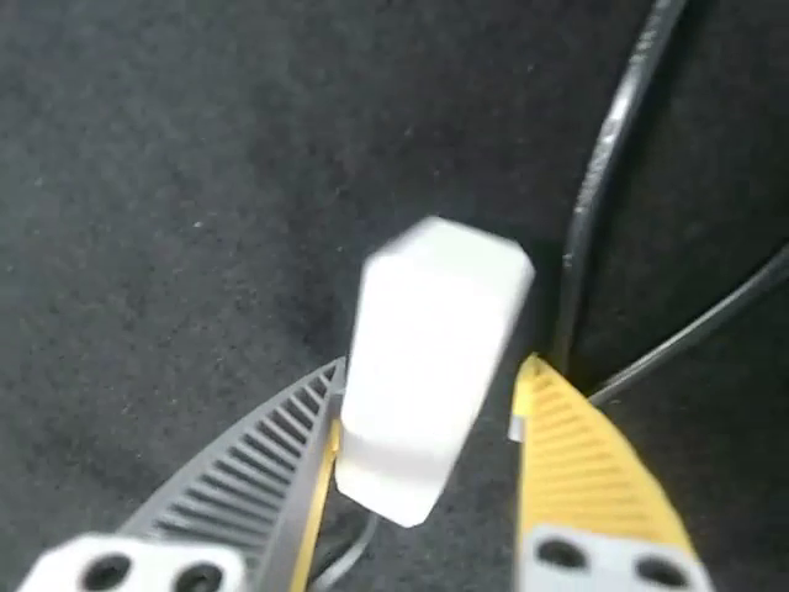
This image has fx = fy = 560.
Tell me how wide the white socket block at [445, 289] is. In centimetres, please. Looks like 2.4 cm.
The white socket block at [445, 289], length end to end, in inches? around 2.3 in
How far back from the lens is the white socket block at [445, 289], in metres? It's roughly 0.085 m from the lens.
